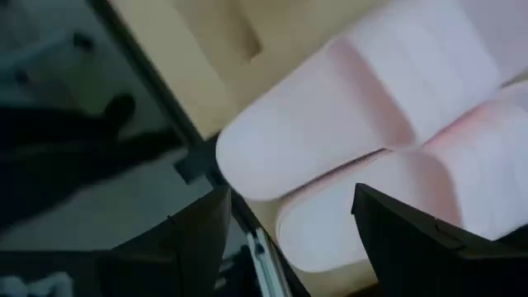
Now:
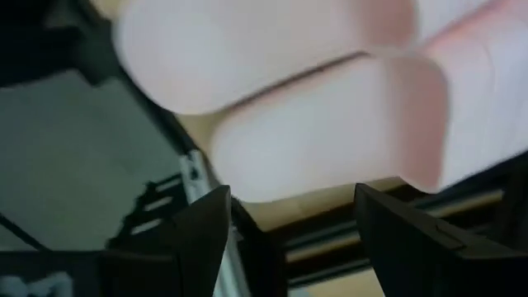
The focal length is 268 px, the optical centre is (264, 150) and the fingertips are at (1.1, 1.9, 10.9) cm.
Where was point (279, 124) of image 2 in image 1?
[328, 203]
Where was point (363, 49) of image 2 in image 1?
[385, 146]
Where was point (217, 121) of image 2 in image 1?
[279, 205]
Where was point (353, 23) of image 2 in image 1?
[375, 130]
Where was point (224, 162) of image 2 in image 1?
[287, 237]
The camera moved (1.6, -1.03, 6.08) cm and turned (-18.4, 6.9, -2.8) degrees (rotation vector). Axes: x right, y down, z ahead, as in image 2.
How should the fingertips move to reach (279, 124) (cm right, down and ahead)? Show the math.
In image 1: (328, 203)
Lens distortion: small
With the camera's turn undone = (328, 203) rotated by (18.4, -6.9, 2.8) degrees = (293, 118)
Disparity in x = 293 - 279 = 14 px
Pixels from centre = 293 - 264 = 29 px
Depth = (focal length × move right - pixels from centre × move ahead) / disparity = (268 × 1.6 - 29 × 6.08) / 14 = (428.8 - 176.32) / 14 = 252.48 / 14 = 18.0 cm
Right of the camera = (x - centre x) × depth / focal length = (279 - 264) × 18.0 / 268 = 1.0 cm
Down from the camera = (y - centre y) × depth / focal length = (124 - 150) × 18.0 / 268 = -1.7 cm
From the fingertips = (right, down, depth) - fingertips = (1.0, -1.7, 18.0) - (1.1, 1.9, 10.9) = (-0.1, -3.6, 7.1) cm
Is that point where the fingertips would close? no
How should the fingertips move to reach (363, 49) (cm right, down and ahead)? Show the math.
In image 1: (385, 146)
Lens distortion: small, but the parallax is too slight for a reliable depth
Depth by eye ≈ 15.3 cm
Right of the camera = (x - centre x) × depth / focal length = (363 - 264) × 15.3 / 268 = 5.7 cm
Down from the camera = (y - centre y) × depth / focal length = (49 - 150) × 15.3 / 268 = -5.8 cm
From the fingertips = (right, down, depth) - fingertips = (5.7, -5.8, 15.3) - (1.1, 1.9, 10.9) = (4.6, -7.7, 4.4) cm
Is that point where the fingertips would close? no
